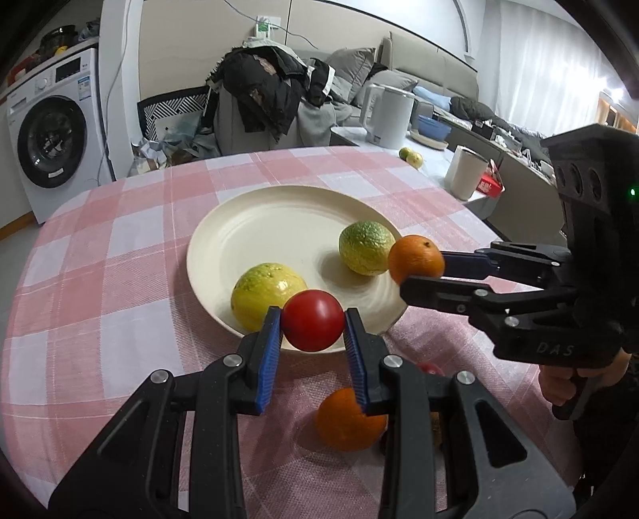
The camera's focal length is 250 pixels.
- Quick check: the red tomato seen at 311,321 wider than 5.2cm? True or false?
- false
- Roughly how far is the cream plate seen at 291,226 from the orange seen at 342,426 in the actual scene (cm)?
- 19.6cm
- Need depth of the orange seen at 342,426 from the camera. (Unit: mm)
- 103mm
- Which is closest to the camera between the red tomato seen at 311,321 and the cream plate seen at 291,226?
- the red tomato
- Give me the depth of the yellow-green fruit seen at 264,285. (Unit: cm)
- 14.3cm
